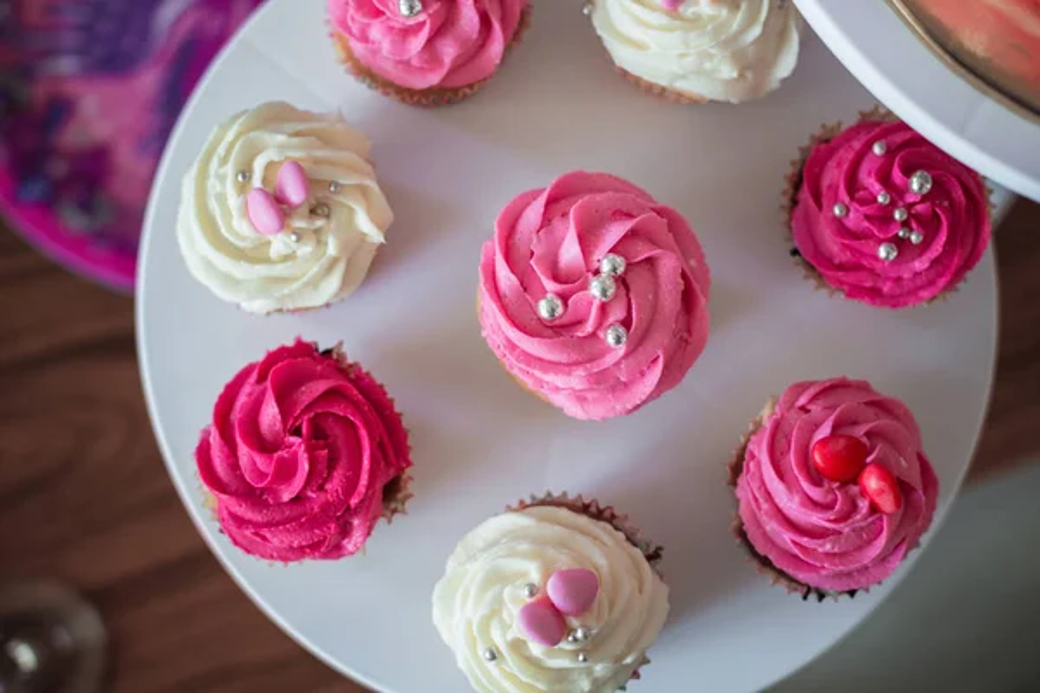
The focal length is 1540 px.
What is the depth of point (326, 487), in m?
0.441
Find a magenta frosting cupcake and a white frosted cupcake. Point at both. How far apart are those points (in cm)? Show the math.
Magenta frosting cupcake: at (593, 295), depth ≈ 42.6 cm
White frosted cupcake: at (283, 210), depth ≈ 45.0 cm
Offset across the image ≈ 9.3 cm
Depth offset = 45.0 - 42.6 = 2.4 cm
Distance = √(offset across the image² + depth offset²) = √(9.3² + 2.4²) = 9.6 cm
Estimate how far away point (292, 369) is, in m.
0.446
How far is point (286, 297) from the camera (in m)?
0.457
